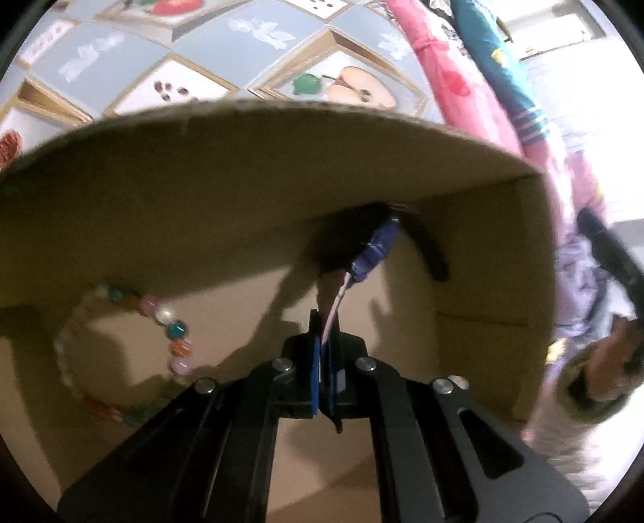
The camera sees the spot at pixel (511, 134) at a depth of 362 millimetres.
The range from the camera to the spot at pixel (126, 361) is 89 millimetres.
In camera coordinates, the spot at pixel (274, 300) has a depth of 135 millimetres.
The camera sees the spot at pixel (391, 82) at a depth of 188 millimetres.
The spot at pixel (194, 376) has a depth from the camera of 108 millimetres.
